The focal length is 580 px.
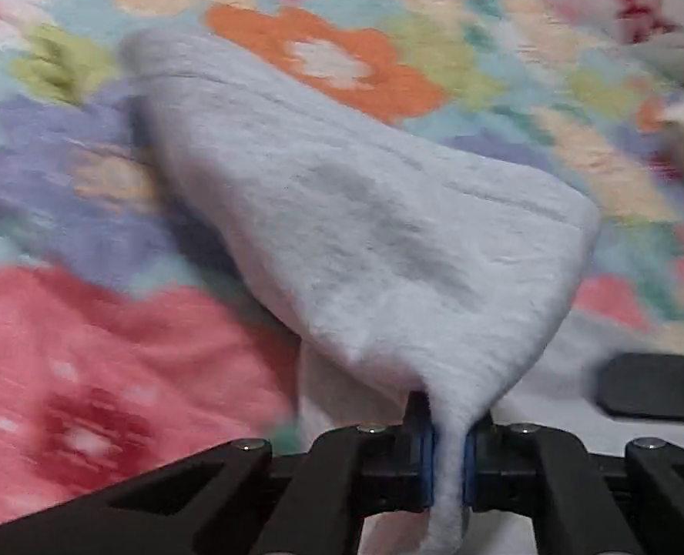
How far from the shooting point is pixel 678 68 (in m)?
0.85

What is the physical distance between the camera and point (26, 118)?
248 millimetres

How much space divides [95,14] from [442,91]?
0.942ft

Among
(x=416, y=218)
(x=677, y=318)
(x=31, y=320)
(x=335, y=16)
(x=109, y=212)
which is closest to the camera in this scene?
(x=416, y=218)

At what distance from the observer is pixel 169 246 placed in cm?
24.1

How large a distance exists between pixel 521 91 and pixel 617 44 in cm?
46.8

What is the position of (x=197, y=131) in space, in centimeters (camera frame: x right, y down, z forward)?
(-5.4, -5.3, 20.1)

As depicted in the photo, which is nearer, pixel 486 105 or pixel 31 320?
pixel 31 320

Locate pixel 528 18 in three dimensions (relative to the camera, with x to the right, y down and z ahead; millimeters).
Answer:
(254, -371, 726)

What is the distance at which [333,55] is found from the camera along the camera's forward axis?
423 mm

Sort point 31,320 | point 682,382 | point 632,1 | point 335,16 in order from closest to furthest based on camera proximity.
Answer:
1. point 682,382
2. point 31,320
3. point 335,16
4. point 632,1

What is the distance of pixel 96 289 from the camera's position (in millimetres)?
211

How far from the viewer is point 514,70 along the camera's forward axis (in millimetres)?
582

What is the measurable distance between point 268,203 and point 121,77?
18.4 centimetres

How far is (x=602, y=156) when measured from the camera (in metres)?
0.53

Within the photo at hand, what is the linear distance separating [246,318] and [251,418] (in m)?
0.04

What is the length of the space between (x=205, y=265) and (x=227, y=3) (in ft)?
0.87

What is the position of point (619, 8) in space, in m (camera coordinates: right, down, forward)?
(0.462, -0.471, 0.826)

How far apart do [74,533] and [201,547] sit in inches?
0.72

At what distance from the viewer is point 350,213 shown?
172 millimetres

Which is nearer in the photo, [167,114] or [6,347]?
[6,347]

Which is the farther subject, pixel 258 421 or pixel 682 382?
pixel 258 421

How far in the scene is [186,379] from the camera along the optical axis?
20.6cm
